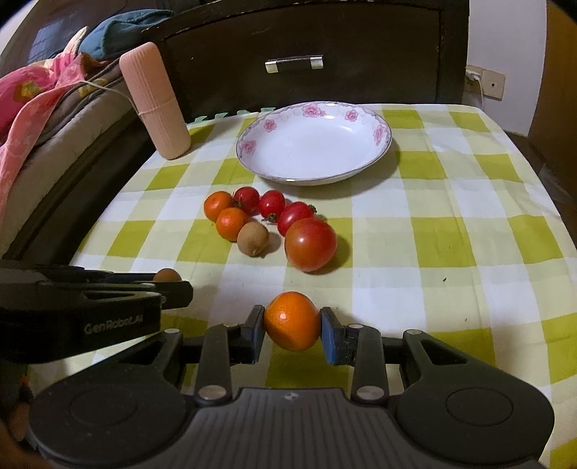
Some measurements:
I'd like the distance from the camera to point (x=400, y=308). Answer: Depth: 0.186 meters.
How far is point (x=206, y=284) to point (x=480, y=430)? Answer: Around 0.224 meters, point to point.
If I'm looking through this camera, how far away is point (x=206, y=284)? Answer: Maybe 0.228 meters.
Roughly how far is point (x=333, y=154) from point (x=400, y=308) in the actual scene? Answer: Straight line: 0.197 meters.
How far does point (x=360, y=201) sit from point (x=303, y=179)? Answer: That's roughly 0.062 meters.
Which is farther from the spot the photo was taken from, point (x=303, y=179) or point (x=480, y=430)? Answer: Looks like point (x=303, y=179).
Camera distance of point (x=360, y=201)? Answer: Depth: 0.258 meters.
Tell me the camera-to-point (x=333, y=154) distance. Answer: 0.301 meters, roughly.
